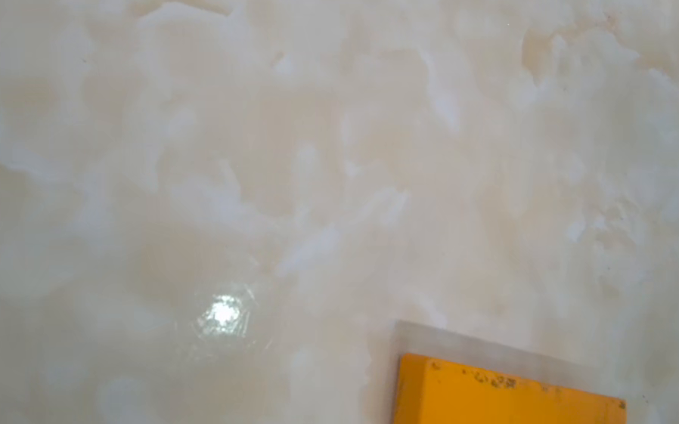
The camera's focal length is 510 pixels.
Compare pixel (348, 289) with pixel (393, 71): which one is closer to the camera? Answer: pixel (348, 289)
How far do you reckon pixel (644, 335) is from pixel (6, 159)? Answer: 0.229 meters
Between pixel (83, 284) and pixel (227, 153), which is further from where the shot was taken? Answer: pixel (227, 153)
